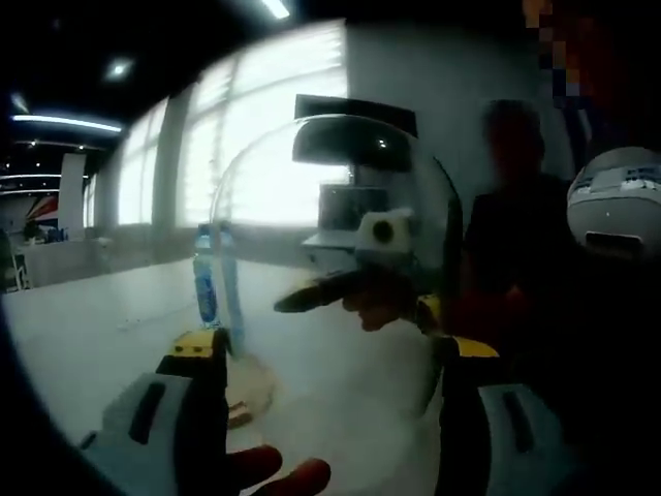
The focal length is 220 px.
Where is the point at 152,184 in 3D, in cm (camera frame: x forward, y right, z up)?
(208.6, -246.2, 76.1)

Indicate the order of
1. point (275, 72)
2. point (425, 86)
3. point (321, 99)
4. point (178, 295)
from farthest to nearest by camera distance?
point (275, 72)
point (425, 86)
point (321, 99)
point (178, 295)

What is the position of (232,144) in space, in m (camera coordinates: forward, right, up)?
(1.602, -0.889, 0.834)

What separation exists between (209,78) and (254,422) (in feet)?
9.864

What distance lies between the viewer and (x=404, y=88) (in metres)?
1.142

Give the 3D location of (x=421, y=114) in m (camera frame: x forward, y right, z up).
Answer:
(1.121, 0.529, 0.787)

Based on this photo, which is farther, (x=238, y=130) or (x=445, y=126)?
(x=238, y=130)

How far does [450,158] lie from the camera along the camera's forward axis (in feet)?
3.549

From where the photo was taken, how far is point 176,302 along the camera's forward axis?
481 mm

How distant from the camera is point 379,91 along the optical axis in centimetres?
120.0

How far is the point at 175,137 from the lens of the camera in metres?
1.911

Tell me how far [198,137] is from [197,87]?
0.886 metres

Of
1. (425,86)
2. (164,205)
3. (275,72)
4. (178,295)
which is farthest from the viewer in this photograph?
(164,205)

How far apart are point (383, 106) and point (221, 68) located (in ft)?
7.029

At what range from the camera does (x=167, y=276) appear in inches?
28.01

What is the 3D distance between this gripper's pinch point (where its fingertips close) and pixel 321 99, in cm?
105.9

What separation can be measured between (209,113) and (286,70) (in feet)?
3.110

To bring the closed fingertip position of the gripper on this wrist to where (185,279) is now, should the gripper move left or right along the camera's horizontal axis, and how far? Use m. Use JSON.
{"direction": "left", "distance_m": 0.590}

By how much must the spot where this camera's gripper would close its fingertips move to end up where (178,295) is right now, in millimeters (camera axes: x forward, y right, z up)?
(412, -488, -116)

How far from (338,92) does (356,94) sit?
142 mm

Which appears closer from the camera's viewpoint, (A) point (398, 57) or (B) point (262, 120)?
(A) point (398, 57)

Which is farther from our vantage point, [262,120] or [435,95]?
[262,120]

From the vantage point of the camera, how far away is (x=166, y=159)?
196.4 cm

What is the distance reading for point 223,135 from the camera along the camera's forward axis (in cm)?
163.6

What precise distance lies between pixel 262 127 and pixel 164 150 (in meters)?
1.715

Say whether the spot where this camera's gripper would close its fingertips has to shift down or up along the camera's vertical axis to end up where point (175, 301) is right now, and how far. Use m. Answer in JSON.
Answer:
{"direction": "down", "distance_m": 0.120}

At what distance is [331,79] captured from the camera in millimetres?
1304
